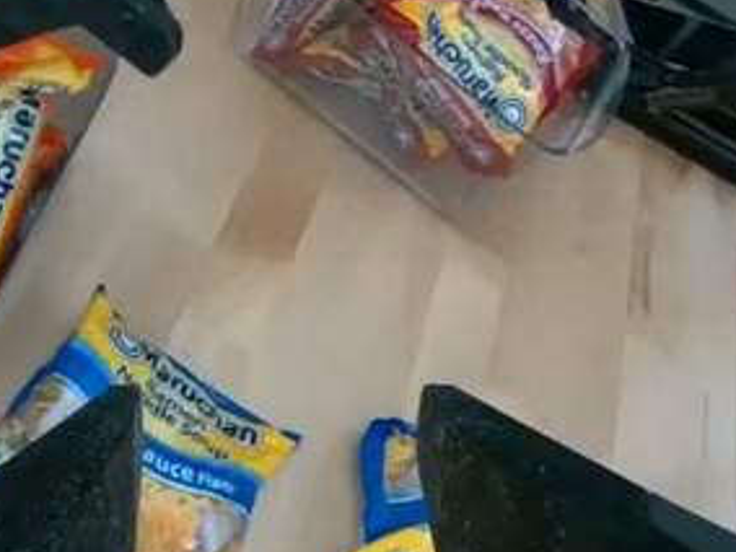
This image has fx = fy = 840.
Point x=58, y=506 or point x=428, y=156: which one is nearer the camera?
Point x=58, y=506.
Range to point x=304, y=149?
56.5cm.
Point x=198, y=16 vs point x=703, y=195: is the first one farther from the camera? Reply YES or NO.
NO.
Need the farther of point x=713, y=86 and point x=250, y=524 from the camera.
Point x=713, y=86.
